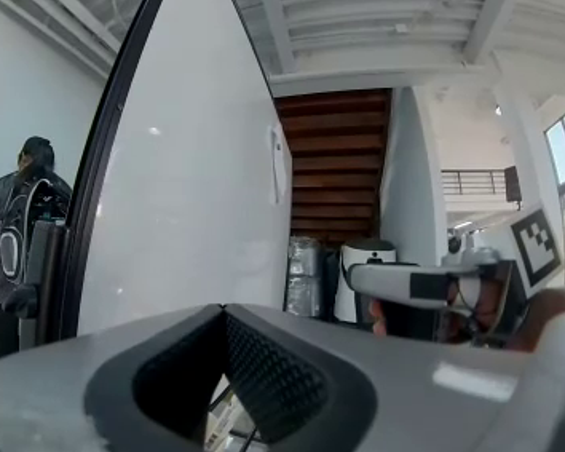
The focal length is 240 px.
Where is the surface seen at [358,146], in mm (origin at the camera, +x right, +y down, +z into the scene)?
(857, -842, 2595)

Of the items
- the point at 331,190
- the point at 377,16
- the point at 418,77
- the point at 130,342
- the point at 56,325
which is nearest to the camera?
the point at 130,342

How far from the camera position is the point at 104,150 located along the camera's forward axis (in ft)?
0.519

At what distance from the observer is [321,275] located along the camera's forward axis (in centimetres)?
268.2

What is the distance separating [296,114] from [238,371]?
2613 millimetres

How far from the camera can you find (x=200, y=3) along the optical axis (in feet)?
0.908

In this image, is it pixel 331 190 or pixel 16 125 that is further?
pixel 331 190

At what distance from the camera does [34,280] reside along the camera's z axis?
0.113 metres

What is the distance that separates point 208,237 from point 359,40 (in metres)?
2.214

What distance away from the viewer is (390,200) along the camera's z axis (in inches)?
115.06

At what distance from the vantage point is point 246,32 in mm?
517

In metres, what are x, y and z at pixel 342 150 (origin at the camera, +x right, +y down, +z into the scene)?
(0.698, -0.820, 2.686)

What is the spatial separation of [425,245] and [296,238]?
1.348 meters

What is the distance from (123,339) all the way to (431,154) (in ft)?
7.358

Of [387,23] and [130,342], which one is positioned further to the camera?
[387,23]

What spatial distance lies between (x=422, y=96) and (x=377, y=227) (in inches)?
71.73

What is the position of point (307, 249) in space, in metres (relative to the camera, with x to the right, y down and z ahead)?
(0.269, 0.260, 2.707)

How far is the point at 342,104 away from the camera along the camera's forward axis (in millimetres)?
2253

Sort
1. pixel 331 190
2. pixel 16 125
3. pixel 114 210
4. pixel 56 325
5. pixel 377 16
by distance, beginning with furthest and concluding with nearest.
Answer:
pixel 331 190 > pixel 377 16 > pixel 16 125 > pixel 114 210 > pixel 56 325

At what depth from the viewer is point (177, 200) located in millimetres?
288

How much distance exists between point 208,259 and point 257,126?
0.434 meters

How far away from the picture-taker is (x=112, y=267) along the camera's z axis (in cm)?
18.6

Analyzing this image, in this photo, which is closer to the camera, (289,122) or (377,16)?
(377,16)
